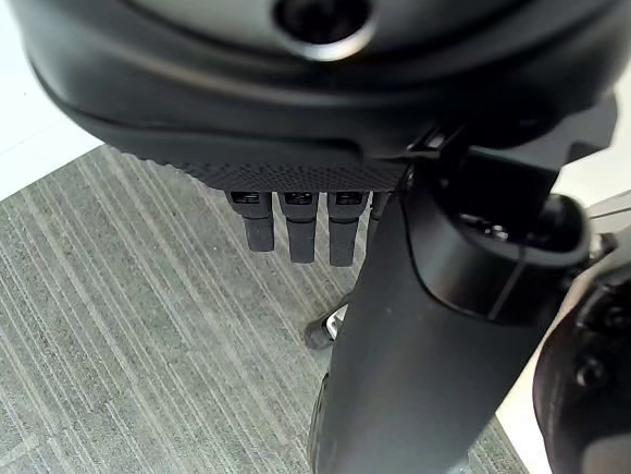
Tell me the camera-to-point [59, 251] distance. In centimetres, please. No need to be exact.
61 cm or so.

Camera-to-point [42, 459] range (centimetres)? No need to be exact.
It's about 57 cm away.

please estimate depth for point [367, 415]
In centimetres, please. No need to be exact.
Depth: 8 cm.

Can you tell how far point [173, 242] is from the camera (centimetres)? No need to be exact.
Approximately 61 cm.

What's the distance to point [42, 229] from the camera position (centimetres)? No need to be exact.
Estimated at 62 cm.

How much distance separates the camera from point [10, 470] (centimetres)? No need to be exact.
Approximately 57 cm.

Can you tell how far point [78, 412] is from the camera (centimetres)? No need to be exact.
I'd say 58 cm.

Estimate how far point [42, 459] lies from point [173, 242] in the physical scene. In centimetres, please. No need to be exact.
Somewhere around 43 cm.

